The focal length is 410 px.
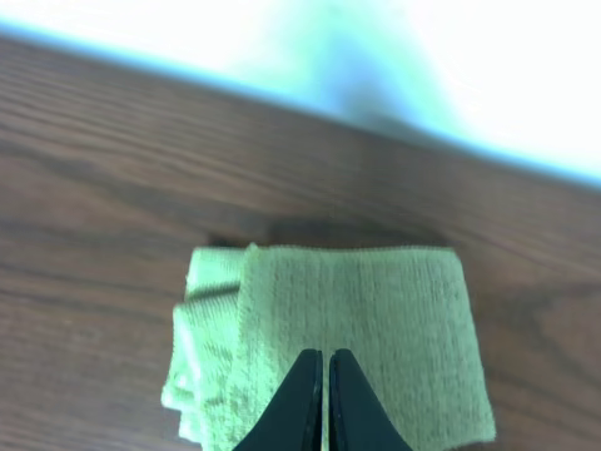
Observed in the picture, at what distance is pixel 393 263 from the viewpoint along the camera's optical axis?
22.0cm

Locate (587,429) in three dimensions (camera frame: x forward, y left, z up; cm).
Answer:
(22.6, -16.8, -11.9)

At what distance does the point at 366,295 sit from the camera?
20.8 centimetres

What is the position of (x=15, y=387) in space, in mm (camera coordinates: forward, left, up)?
(221, 150, -85)

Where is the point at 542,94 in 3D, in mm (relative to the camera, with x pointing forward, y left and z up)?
(251, -155, 84)

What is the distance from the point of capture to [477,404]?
0.200 m

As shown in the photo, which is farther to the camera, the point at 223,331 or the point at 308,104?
the point at 308,104

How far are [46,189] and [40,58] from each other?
100 millimetres

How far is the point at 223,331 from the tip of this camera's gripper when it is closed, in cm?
11.0

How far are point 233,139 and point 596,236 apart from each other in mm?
256

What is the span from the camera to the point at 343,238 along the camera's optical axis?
0.838 ft

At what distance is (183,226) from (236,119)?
0.082 metres

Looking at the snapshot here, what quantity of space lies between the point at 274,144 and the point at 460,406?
19.1 centimetres

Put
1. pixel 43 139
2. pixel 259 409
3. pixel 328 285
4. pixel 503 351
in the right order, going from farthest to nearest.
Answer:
pixel 43 139, pixel 503 351, pixel 328 285, pixel 259 409

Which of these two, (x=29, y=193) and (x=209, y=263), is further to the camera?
(x=29, y=193)

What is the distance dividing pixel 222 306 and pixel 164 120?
143 millimetres

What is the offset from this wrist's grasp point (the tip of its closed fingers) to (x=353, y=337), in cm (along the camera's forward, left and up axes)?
(10.2, -2.2, -2.1)

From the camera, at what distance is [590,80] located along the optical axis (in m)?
0.233

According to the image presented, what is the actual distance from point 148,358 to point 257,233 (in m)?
0.093

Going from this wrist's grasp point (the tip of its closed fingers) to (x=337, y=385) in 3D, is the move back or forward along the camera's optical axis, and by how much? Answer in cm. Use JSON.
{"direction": "back", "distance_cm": 2.1}

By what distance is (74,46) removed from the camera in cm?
29.2

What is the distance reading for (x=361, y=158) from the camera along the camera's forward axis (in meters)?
0.275

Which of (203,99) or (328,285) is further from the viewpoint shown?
(203,99)

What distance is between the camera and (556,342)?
24.1cm

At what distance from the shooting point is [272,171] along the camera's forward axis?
268 mm

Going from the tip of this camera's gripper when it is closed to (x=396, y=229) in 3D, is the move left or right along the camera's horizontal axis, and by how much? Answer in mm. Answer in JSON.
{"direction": "right", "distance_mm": 57}

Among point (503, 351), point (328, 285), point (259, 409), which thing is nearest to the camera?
point (259, 409)
